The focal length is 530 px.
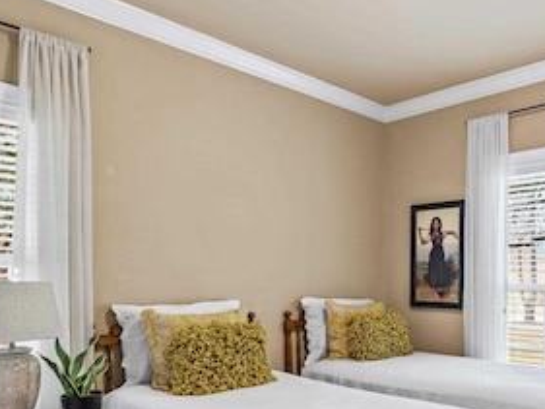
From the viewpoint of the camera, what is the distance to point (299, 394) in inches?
105

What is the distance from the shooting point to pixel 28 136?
3.02 meters

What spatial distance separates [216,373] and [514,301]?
2288 millimetres

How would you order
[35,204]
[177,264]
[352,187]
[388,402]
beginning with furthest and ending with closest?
[352,187] > [177,264] > [35,204] > [388,402]

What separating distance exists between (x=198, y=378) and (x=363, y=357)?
139cm

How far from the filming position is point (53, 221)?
9.81 feet

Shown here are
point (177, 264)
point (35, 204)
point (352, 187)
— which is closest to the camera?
point (35, 204)

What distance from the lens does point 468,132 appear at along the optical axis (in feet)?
13.5

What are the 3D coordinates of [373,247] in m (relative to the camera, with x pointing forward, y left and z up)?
(4.72, -0.93, -0.39)

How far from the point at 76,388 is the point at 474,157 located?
3.12 meters

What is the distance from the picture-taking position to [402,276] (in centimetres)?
454

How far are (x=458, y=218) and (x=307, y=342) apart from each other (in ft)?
5.18

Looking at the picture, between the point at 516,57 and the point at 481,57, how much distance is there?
0.80 ft

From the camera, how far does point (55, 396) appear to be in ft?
9.44

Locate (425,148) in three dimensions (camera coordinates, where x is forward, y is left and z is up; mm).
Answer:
(4529, -1345, 483)

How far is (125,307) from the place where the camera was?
10.5 feet

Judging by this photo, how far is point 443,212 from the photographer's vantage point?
4.28 m

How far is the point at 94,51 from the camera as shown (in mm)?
3389

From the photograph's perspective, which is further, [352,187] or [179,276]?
[352,187]

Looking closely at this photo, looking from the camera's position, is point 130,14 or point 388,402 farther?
point 130,14

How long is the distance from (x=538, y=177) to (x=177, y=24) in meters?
2.64

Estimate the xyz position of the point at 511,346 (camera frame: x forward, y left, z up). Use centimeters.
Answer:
(363, -179, -106)
